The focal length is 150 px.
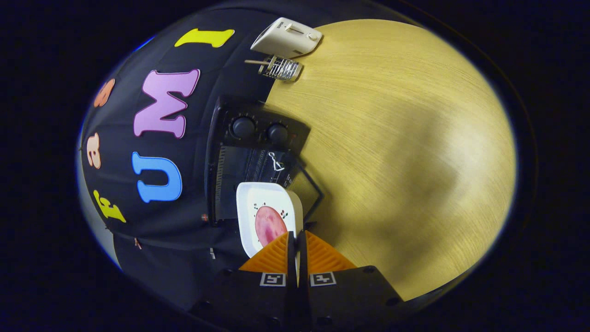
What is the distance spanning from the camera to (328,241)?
0.240 meters

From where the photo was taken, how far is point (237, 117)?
0.700 feet

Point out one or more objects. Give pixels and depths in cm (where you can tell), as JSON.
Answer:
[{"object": "wire rack", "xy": [280, 68]}, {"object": "white toaster", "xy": [286, 38]}, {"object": "wooden table", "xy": [405, 152], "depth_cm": 16.3}, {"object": "white plate", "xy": [251, 203]}, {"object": "black toaster oven", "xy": [251, 152]}]

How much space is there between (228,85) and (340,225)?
2.401 ft

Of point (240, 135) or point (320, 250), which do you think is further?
point (240, 135)

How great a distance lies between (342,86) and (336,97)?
1.26 inches

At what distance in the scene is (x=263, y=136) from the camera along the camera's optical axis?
256 mm

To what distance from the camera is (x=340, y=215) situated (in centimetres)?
23.2

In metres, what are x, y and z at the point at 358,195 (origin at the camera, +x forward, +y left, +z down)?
(0.214, -0.092, 0.049)

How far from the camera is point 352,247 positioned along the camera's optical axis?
0.665 ft

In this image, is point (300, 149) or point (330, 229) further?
point (300, 149)

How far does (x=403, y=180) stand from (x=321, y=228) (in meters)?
0.176

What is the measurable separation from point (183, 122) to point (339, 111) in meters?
0.641

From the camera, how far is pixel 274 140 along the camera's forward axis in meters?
0.262

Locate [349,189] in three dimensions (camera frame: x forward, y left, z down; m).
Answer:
(0.228, -0.080, 0.040)

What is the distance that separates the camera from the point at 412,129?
15.3 cm

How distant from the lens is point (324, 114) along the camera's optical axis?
0.279 meters

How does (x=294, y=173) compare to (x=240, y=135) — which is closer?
(x=240, y=135)
